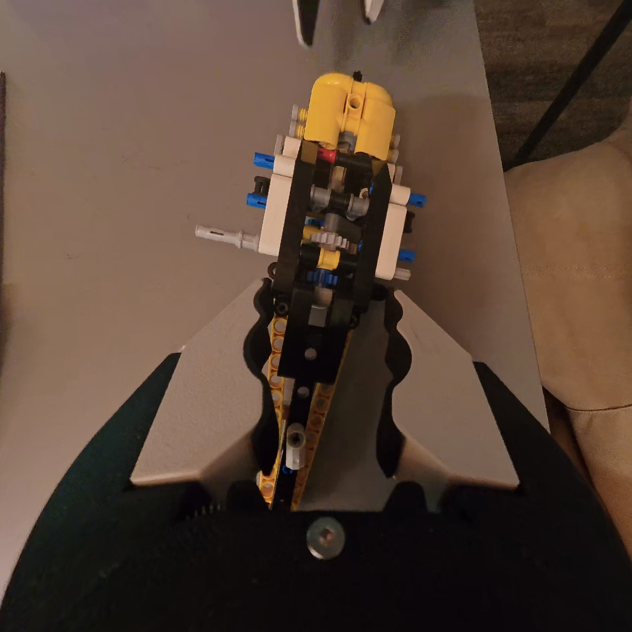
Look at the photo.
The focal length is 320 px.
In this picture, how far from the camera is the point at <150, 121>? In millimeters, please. Maybe 225 mm.
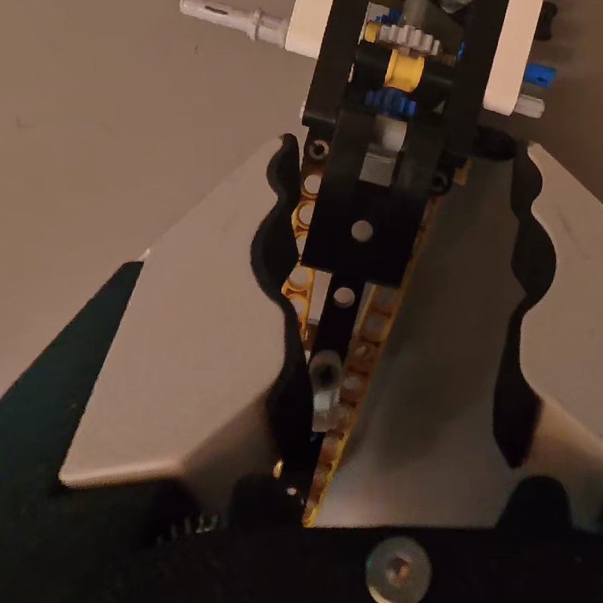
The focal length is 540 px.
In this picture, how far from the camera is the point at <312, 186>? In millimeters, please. Maybe 137 mm.
